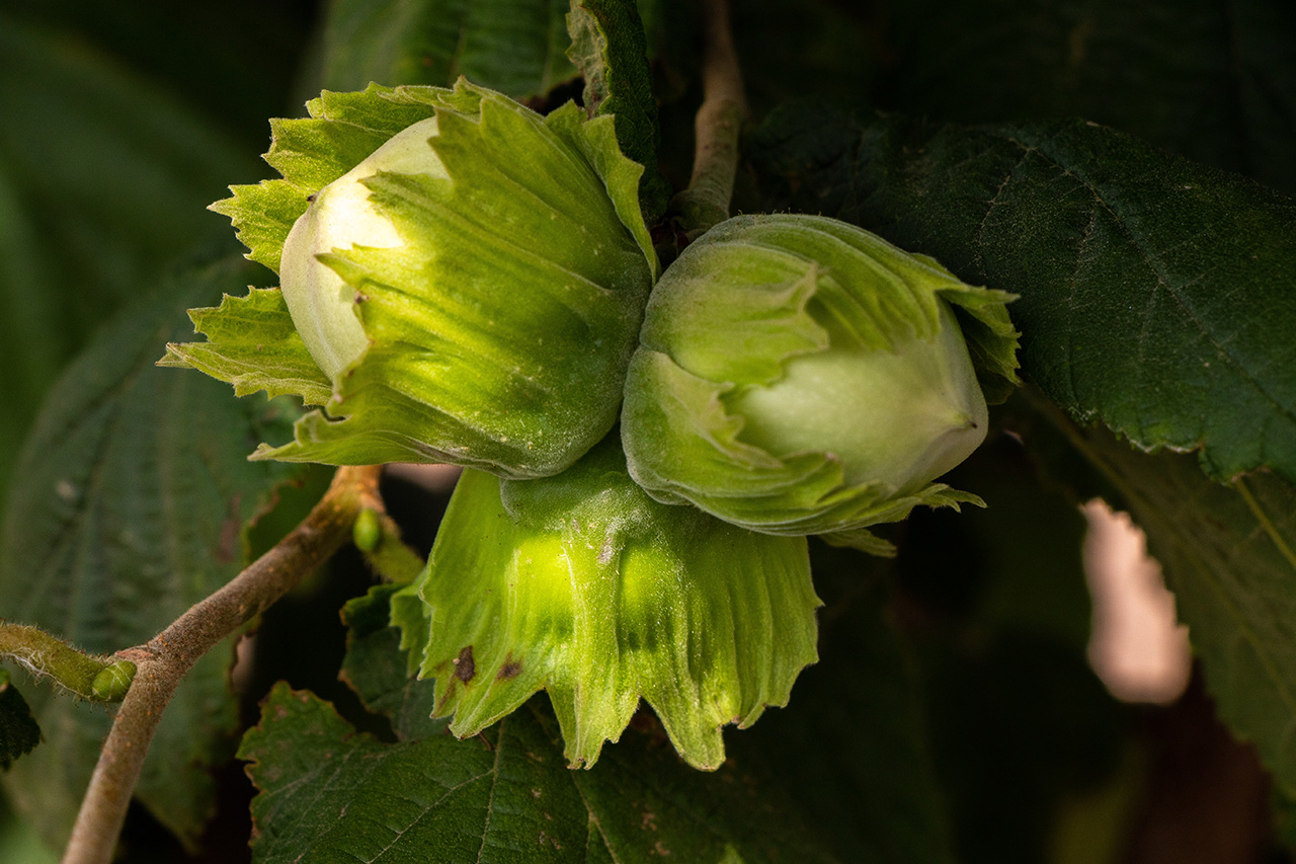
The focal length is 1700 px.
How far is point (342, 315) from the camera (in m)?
0.110
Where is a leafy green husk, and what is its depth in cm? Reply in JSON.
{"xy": [457, 287], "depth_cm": 11.0}
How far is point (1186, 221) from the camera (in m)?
0.119
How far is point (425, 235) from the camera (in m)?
0.109
